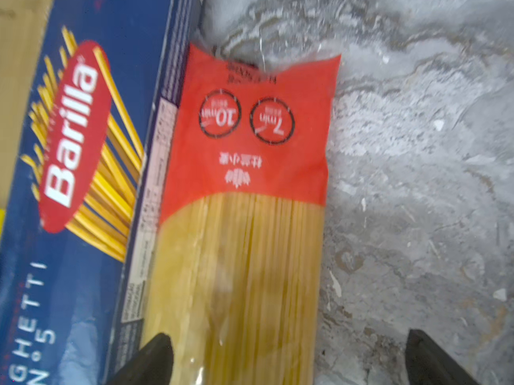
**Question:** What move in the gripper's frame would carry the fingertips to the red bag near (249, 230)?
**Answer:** Left by 1.4 centimetres, up by 2.3 centimetres, forward by 3.5 centimetres

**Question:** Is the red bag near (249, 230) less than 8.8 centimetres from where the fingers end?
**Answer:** Yes

